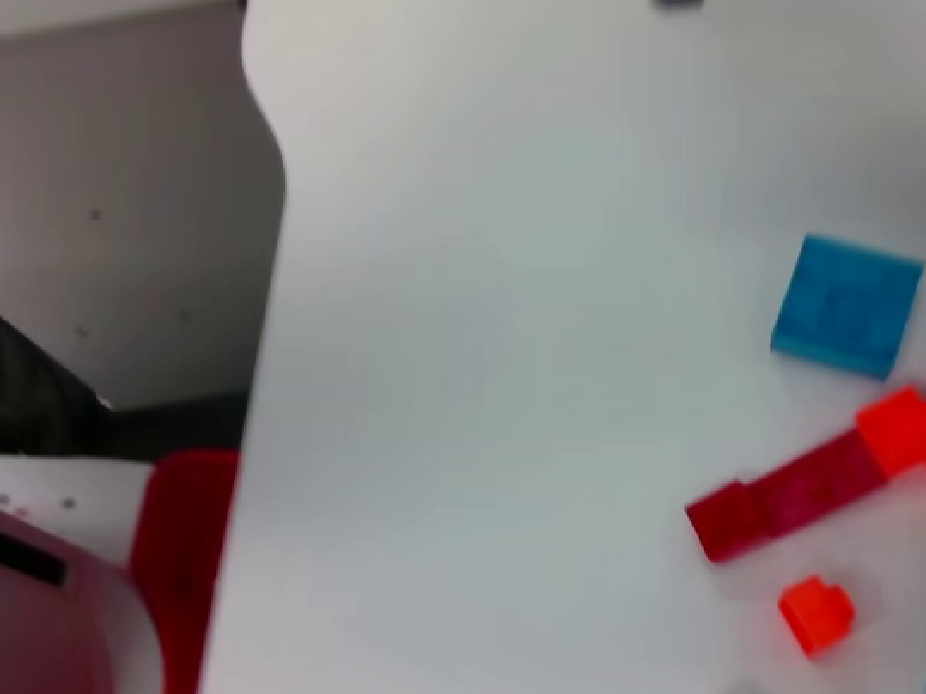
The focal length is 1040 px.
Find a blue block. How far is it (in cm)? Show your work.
Location: (846, 306)
Endpoints: (787, 289), (905, 322)
Span in the image = sqrt((905 - 787)^2 + (322 - 289)^2) = 123 px
Actual span ≈ 3.1 cm
Distance = focal length * actual span / span in the image = 1040 * 3.1 / 123 = 26.2 cm
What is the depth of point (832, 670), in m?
0.256
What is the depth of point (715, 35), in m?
0.320
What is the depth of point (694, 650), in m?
0.261
